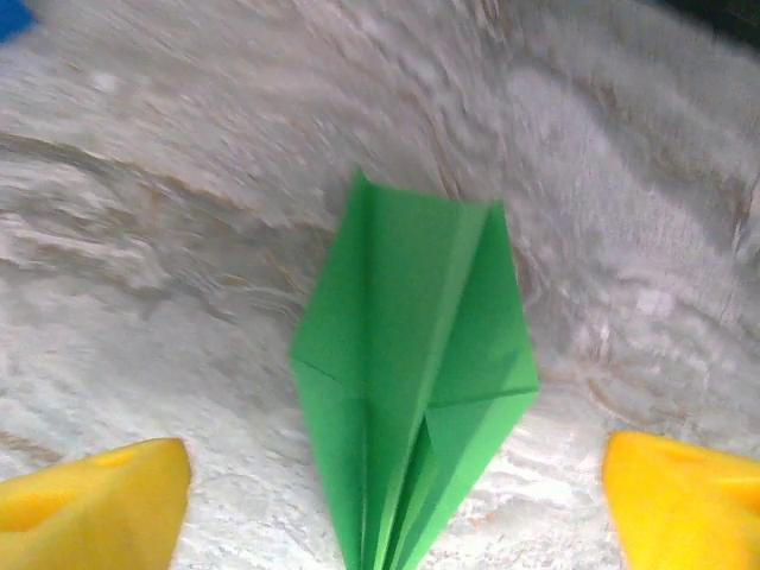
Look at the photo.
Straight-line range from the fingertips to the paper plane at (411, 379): 0.12 m.
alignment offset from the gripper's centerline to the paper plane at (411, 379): Right 0.01 m, then down 0.06 m.
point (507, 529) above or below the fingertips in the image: Below.
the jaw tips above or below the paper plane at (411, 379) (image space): Below.
